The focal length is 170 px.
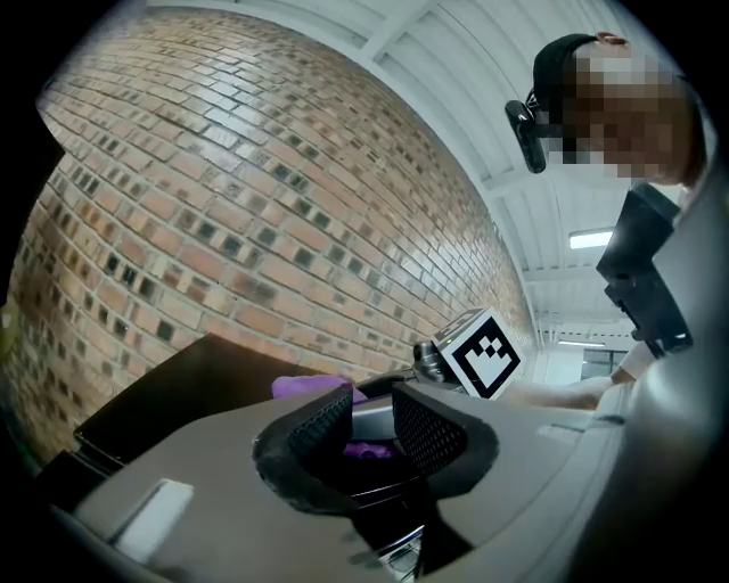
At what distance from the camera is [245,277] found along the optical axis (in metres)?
0.348

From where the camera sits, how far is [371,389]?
20.2 cm

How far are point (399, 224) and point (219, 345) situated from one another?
2.175ft

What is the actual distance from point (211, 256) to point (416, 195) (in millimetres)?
758

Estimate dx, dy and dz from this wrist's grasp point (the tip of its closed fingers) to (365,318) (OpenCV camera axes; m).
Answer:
(-0.021, 0.026, 0.415)

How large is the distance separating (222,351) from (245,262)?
21.4 centimetres

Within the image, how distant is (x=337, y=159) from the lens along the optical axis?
47.9 cm

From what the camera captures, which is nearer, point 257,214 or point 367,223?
point 257,214

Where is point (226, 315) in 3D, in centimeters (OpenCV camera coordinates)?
(-32.5, 5.4, 32.3)

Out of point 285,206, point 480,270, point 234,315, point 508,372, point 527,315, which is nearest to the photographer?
point 508,372

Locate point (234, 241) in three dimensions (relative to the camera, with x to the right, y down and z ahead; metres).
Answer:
(-0.316, -0.118, 0.332)

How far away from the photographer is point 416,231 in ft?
2.185

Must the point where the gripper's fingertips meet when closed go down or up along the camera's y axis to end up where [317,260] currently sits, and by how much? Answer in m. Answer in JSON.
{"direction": "up", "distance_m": 0.140}

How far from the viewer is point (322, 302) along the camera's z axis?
17.86 inches

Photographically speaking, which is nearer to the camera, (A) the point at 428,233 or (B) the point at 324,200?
(B) the point at 324,200

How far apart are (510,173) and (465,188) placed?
30.29 inches

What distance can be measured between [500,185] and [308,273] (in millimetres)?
1836

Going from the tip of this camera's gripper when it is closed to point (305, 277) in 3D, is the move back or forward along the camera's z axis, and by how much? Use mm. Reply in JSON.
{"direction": "forward", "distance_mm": 319}

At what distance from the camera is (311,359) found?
430 mm

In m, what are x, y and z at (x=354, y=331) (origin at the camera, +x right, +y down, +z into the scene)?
(-0.043, 0.118, 0.504)

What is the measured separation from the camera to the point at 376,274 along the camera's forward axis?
21.70 inches

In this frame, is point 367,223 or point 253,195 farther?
point 367,223

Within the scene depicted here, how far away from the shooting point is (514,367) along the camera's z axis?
11.2 centimetres

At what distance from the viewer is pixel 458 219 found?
2.876ft

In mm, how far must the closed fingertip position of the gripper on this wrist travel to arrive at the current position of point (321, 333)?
369

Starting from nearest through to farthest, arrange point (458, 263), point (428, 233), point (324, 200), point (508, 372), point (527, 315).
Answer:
point (508, 372) → point (324, 200) → point (428, 233) → point (458, 263) → point (527, 315)

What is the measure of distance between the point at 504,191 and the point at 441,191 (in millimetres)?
1045
